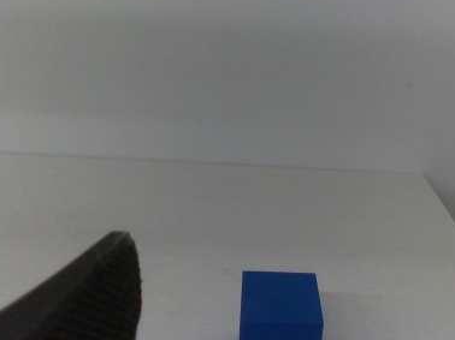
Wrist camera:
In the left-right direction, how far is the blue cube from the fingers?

Left by 0.6 cm

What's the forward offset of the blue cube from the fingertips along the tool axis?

19.1 cm

